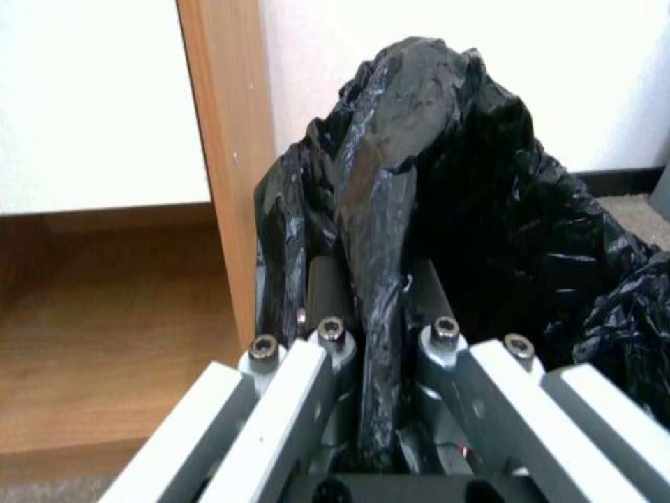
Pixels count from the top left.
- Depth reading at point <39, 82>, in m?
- roughly 0.182 m
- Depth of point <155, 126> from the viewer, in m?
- roughly 0.202 m
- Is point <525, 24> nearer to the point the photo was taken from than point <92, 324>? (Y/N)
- N
